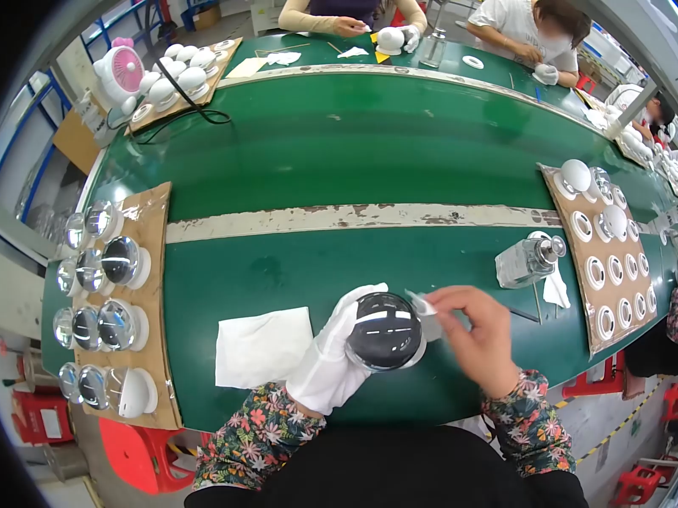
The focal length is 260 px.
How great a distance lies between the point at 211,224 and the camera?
0.396 meters

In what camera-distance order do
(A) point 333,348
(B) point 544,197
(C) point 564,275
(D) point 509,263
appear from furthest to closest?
(B) point 544,197 → (C) point 564,275 → (D) point 509,263 → (A) point 333,348

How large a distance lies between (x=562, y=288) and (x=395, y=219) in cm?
34.5

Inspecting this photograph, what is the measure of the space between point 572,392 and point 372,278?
5.064ft

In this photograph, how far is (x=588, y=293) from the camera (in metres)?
0.333

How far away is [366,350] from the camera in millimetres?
223

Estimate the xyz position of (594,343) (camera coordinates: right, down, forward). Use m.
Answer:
(0.492, 0.174, 0.297)

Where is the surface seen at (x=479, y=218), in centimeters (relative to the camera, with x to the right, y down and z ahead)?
(23.9, -6.4, 39.9)

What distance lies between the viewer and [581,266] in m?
0.353

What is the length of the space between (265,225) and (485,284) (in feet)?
1.176

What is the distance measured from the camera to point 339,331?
0.704 ft

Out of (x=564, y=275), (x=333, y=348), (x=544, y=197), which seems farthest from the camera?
(x=544, y=197)

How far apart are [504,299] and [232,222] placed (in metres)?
0.457

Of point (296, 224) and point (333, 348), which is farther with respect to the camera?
point (296, 224)

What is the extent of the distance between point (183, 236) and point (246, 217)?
123 millimetres

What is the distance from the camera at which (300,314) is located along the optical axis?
1.109ft

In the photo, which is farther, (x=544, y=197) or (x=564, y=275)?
(x=544, y=197)

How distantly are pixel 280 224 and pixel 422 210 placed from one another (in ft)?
0.739

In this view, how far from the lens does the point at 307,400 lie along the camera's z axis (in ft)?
0.738

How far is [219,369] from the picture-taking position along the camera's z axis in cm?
31.6

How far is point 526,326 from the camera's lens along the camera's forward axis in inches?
13.26

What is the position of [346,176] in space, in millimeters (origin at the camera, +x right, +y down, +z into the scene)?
(29, -379, 1232)

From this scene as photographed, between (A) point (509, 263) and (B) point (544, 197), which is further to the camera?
(B) point (544, 197)
